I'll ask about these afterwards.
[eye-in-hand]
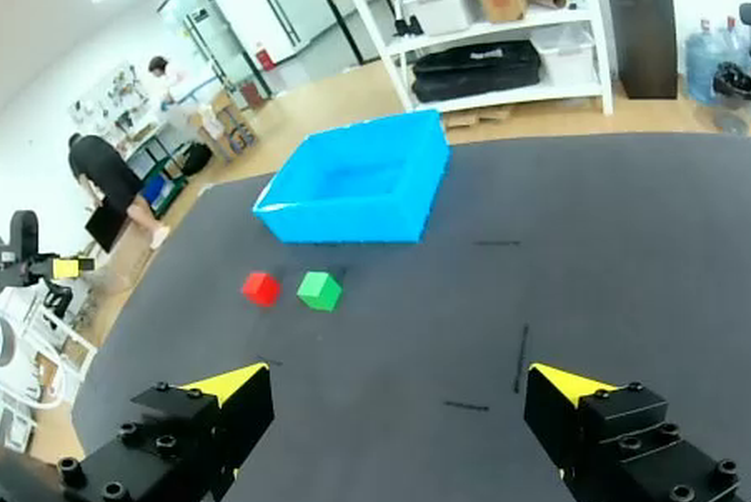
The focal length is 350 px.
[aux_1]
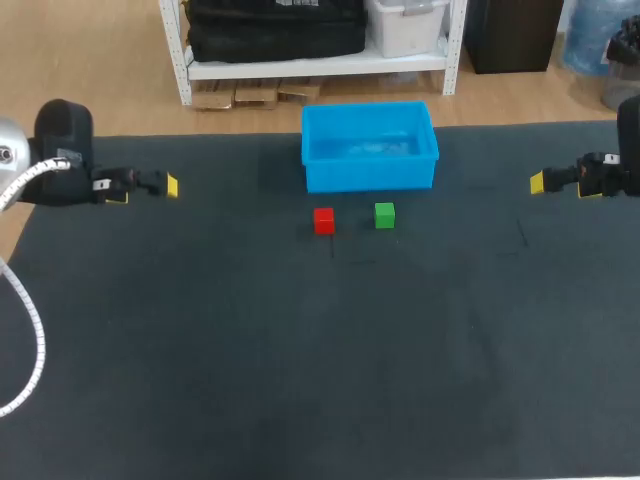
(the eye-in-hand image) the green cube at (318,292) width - 4.4 centimetres
